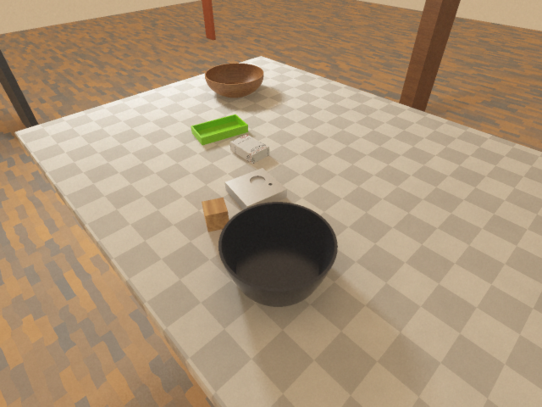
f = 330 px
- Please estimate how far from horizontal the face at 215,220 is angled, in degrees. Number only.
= 90
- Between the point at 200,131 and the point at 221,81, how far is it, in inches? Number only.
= 10.4
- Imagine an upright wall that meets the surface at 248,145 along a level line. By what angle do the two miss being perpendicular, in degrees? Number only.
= 0
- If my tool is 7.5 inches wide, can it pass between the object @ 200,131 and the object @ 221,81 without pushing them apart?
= nope
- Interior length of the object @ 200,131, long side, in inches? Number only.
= 4.0
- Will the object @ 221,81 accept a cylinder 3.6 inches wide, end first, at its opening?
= yep
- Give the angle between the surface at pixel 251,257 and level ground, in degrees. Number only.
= 0
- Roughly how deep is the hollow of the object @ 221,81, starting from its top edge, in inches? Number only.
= 1.7
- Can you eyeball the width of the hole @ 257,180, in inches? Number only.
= 1.1
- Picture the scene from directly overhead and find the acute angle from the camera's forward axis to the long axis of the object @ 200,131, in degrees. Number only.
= 59
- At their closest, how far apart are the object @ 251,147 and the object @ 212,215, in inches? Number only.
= 5.6
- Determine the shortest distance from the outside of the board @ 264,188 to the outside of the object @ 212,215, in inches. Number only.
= 1.1
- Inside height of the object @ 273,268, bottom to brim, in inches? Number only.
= 2.1
